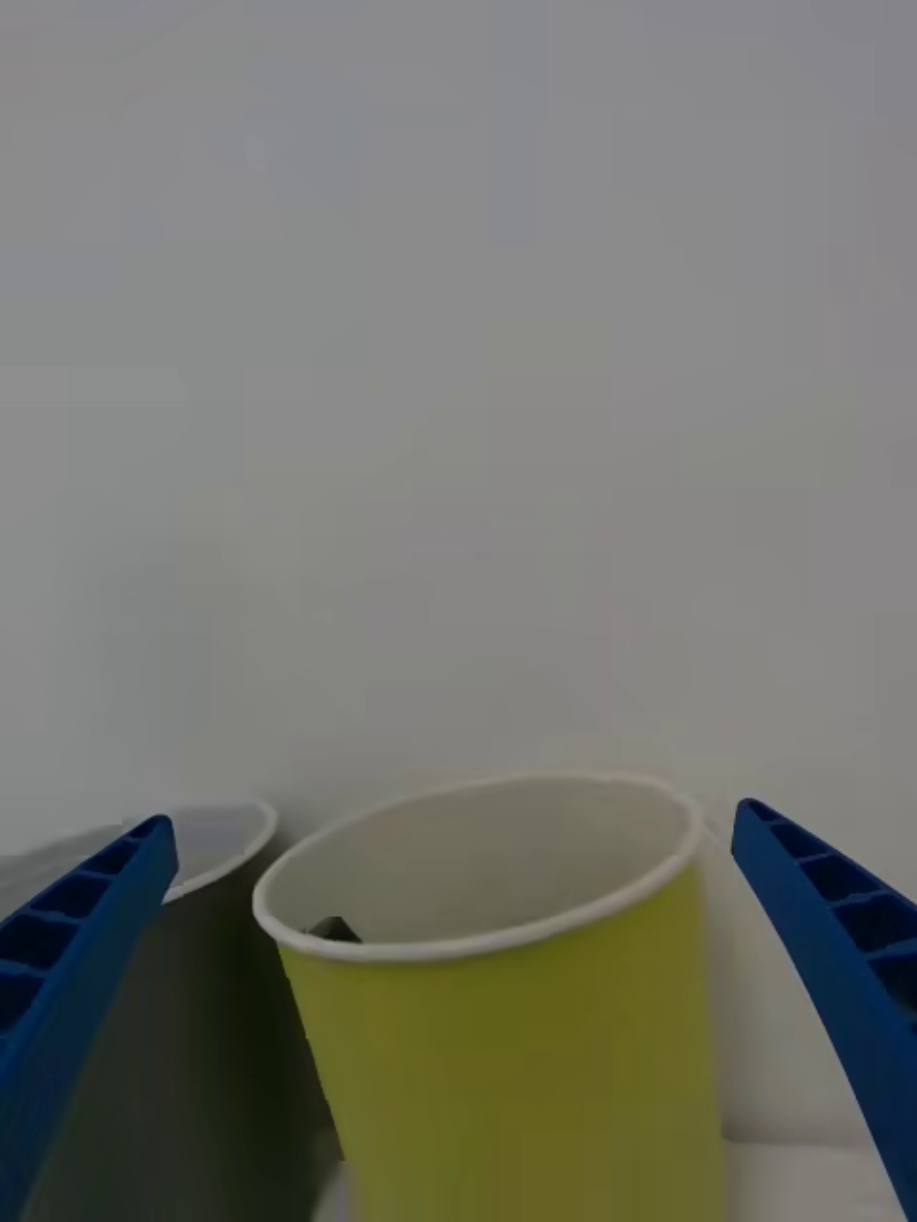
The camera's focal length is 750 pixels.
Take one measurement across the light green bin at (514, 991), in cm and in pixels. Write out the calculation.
True span ≈ 17.7 cm
Opposite edges: (300, 1019), (706, 994)
Span in the image = √((706 − 300)² + (1019 − 994)²) = 407 px
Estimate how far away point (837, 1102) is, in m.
0.421
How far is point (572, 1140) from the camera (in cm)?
27.5
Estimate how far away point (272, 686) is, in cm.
48.4
